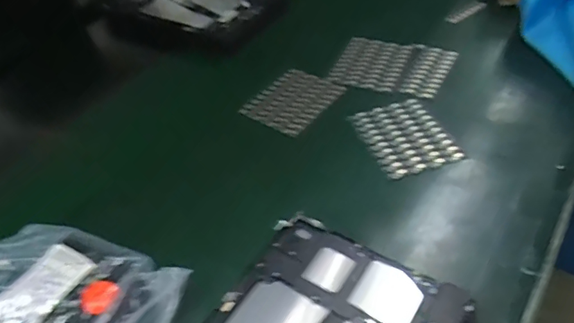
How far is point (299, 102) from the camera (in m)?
0.523
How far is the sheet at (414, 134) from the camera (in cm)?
47.7
